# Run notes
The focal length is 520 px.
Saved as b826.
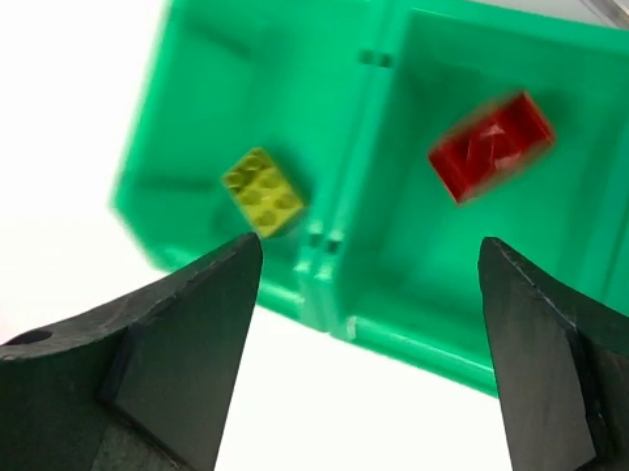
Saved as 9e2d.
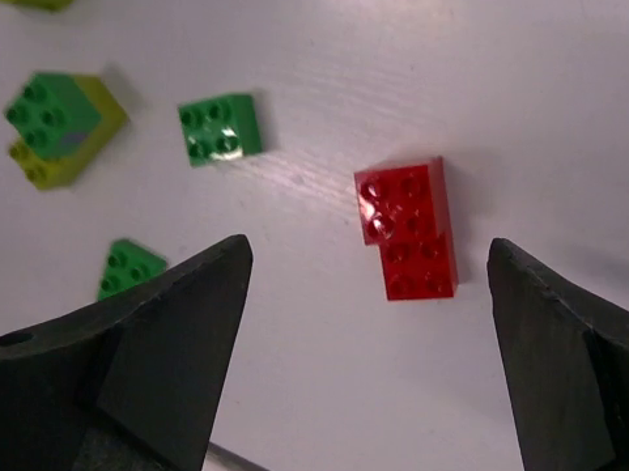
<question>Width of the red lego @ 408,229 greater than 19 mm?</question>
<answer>yes</answer>
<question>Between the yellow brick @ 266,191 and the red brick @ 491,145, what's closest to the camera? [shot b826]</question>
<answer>red brick</answer>
